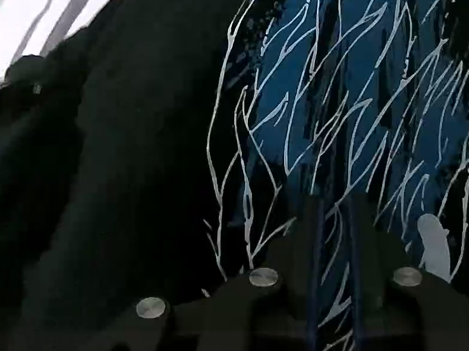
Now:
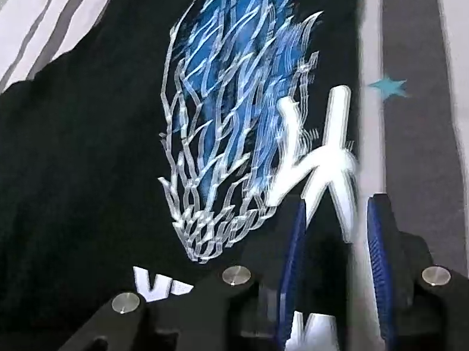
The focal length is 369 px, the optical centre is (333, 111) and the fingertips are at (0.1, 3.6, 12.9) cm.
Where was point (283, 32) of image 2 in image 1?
[429, 70]
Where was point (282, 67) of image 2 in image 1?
[429, 146]
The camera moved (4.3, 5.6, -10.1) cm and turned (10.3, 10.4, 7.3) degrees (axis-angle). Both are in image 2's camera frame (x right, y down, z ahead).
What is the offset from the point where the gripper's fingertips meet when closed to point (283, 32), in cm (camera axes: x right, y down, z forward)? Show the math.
In image 1: (429, 70)
Lens distortion: small
Corrected for the turn = (429, 70) rotated by (-10.3, -10.4, -7.3) degrees = (358, 129)
Shift in y = 129 − 32 = 97 px
Pixels from centre = 129 − 111 = 18 px
Depth = (focal length × move down − pixels from centre × move ahead) / shift = (369 × 5.6 − 18 × (-10.1)) / 97 = (2066.4 − (-181.8)) / 97 = 2248.2 / 97 = 23.2 cm
Right of the camera ≈ -3.3 cm
Down from the camera ≈ -5.1 cm
Offset = (right, down, depth) − fingertips = (-3.3, -5.1, 23.2) − (0.1, 3.6, 12.9) = (-3.4, -8.7, 10.3) cm
Between the fingers? no
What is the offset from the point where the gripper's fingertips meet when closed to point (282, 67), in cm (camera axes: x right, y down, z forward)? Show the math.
In image 1: (429, 146)
Lens distortion: small
Corrected for the turn = (429, 146) rotated by (-10.3, -10.4, -7.3) degrees = (370, 204)
Shift in y = 204 − 67 = 137 px
Pixels from centre = 204 − 111 = 93 px
Depth = (focal length × move down − pixels from centre × move ahead) / shift = (369 × 5.6 − 93 × (-10.1)) / 137 = (2066.4 − (-939.3)) / 137 = 3005.7 / 137 = 21.9 cm
Right of the camera = (x − centre x) × depth / focal length = (282 − 333) × 21.9 / 369 = -3.0 cm
Down from the camera = (y − centre y) × depth / focal length = (67 − 111) × 21.9 / 369 = -2.6 cm
Offset = (right, down, depth) − fingertips = (-3.0, -2.6, 21.9) − (0.1, 3.6, 12.9) = (-3.1, -6.2, 9.0) cm
Between the fingers? no
